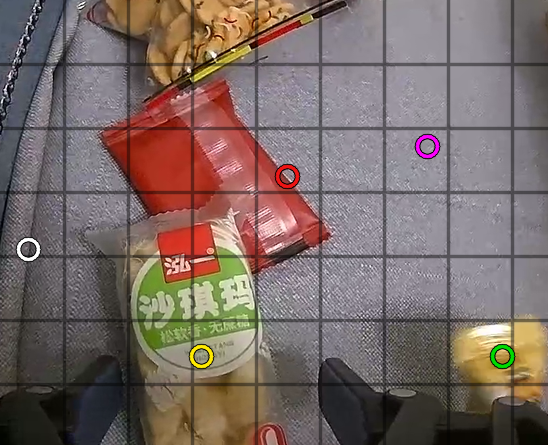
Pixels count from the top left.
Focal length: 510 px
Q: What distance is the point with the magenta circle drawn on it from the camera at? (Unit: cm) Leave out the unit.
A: 23.6
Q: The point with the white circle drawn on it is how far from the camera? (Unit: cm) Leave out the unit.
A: 17.6
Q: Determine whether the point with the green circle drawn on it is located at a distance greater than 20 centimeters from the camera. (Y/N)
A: N
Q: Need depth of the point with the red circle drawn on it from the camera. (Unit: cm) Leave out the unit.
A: 21.2
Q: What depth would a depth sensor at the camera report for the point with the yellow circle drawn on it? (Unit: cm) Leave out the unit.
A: 14.1
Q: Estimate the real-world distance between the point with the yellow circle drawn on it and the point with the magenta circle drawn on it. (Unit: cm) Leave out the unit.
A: 15.5
